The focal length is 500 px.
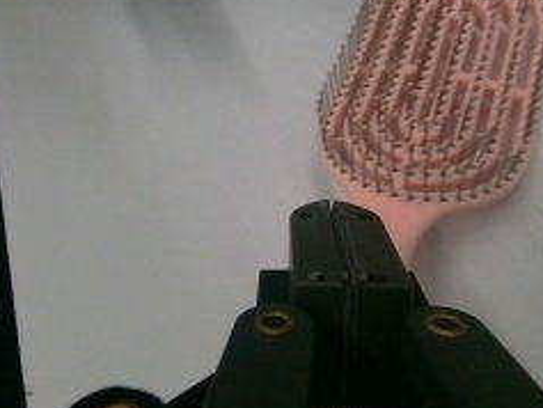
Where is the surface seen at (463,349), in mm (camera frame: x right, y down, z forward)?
(25, 19, 64)

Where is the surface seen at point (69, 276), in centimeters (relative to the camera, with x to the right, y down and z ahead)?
(-7.4, 2.7, 18.4)

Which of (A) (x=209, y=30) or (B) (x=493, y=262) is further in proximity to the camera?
(A) (x=209, y=30)

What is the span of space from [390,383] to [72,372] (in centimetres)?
12.7

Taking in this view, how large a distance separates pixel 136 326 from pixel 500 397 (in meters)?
0.136

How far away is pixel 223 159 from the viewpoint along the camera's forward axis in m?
0.195

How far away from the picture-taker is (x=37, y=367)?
17.0 centimetres

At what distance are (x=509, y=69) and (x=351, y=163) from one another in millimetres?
68

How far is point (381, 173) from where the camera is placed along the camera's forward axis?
15.8cm

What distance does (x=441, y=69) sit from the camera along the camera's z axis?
0.181 metres

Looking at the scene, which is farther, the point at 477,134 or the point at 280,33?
the point at 280,33

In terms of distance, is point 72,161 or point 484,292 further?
point 72,161

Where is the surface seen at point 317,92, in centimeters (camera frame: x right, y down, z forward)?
(1.9, -4.5, 20.1)

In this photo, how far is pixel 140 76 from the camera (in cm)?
22.5

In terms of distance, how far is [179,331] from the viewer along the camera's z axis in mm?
166

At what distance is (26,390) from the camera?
16.7cm

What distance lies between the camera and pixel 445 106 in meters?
0.169

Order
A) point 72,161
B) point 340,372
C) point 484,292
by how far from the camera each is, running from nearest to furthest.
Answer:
point 340,372 < point 484,292 < point 72,161

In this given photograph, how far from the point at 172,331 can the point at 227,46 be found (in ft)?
0.416

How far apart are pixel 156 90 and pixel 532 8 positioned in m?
0.155

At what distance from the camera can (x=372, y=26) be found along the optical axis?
0.644 ft

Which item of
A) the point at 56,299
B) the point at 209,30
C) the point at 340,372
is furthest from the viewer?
the point at 209,30

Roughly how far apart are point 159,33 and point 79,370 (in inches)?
6.04
